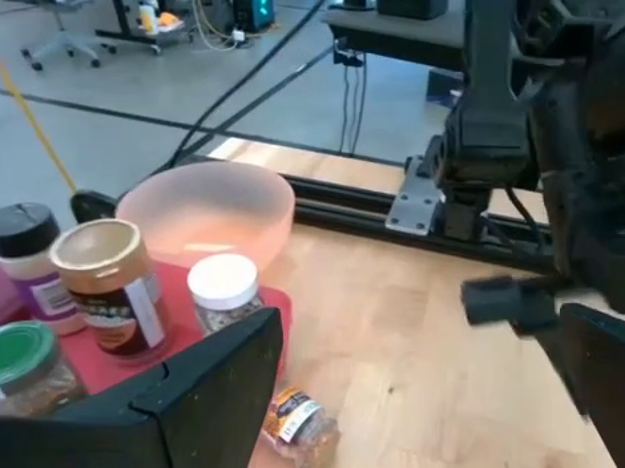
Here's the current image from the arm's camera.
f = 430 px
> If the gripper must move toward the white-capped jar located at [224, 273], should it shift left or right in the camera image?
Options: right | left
left
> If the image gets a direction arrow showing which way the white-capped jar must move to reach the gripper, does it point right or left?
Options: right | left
right
